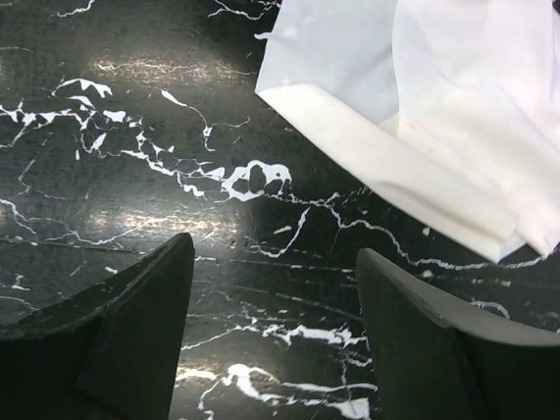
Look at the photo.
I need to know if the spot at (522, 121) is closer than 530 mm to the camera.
yes
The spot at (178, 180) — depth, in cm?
24.3 cm
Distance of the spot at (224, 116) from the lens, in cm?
24.0 cm
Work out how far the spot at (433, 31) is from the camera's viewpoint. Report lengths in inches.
9.1 in
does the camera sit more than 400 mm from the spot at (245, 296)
no
